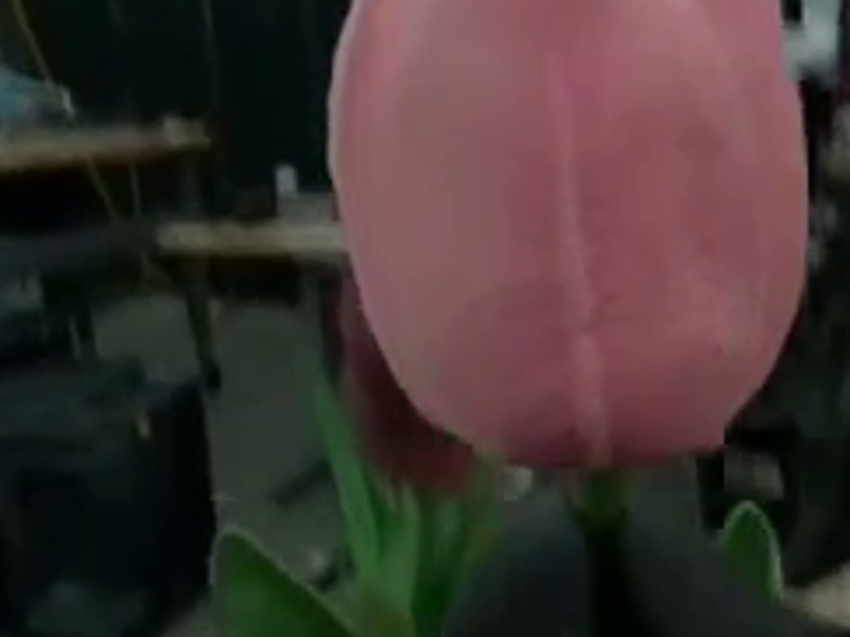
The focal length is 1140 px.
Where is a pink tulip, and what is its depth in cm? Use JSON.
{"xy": [564, 120], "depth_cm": 8.6}
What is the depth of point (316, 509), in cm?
299.4
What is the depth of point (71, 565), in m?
2.330
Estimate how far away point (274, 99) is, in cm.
427.4
